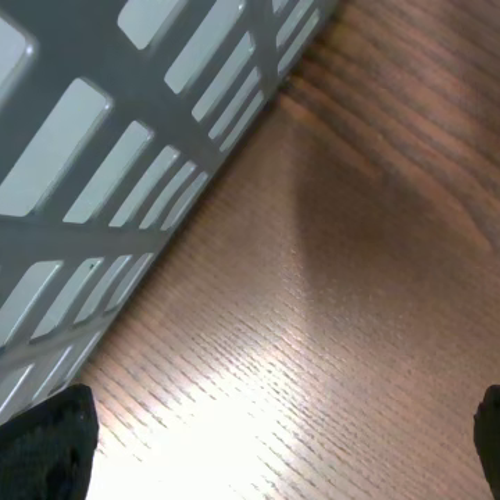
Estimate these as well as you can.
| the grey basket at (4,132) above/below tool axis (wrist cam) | up: 5.6 cm |
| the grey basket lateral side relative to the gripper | left |
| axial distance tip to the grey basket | 1.1 cm |
